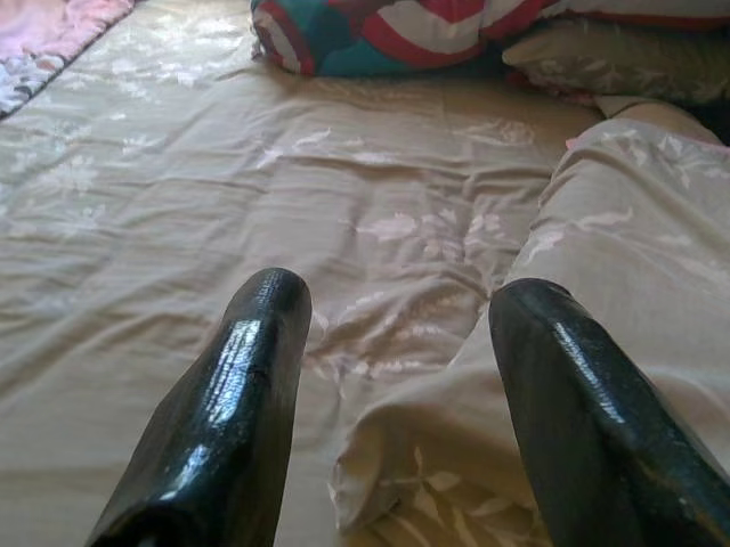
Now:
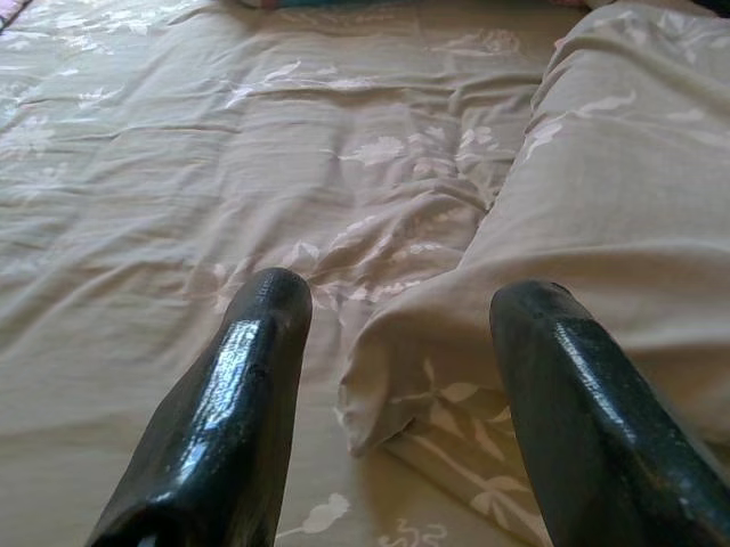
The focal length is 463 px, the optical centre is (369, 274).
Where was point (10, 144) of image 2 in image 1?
[56, 180]
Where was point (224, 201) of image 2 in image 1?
[245, 260]
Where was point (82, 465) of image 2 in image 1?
[86, 509]
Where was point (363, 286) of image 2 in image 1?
[365, 361]
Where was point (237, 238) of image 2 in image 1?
hidden
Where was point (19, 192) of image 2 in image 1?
[59, 229]
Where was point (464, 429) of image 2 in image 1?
[445, 517]
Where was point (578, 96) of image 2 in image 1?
[581, 206]
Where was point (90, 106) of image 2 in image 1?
[133, 152]
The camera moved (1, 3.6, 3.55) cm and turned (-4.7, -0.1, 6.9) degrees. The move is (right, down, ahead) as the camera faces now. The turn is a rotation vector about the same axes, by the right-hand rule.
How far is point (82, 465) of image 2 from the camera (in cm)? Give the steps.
Match in image 1: (86, 509)
Lens distortion: small
Corrected for the turn = (86, 509) rotated by (4.7, 0.1, -6.9) degrees = (125, 493)
Shift in x = 125 - 82 = 43 px
Pixels from centre = 125 - 369 = -244 px
Depth = (focal length · move right - pixels from centre · move ahead) / shift = (463 · 1 - (-244) · 3.55) / 43 = (463 - (-866.2)) / 43 = 1329.2 / 43 = 30.9 cm
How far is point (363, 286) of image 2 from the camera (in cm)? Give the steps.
Match in image 1: (365, 361)
Lens distortion: small
Corrected for the turn = (365, 361) rotated by (4.7, 0.1, -6.9) degrees = (374, 322)
Shift in y = 322 - 286 = 36 px
Pixels from centre = 322 - 274 = 48 px
Depth = (focal length · move down - pixels from centre · move ahead) / shift = (463 · 3.6 - 48 · 3.55) / 36 = (1666.8 - 170.4) / 36 = 1496.4 / 36 = 41.6 cm
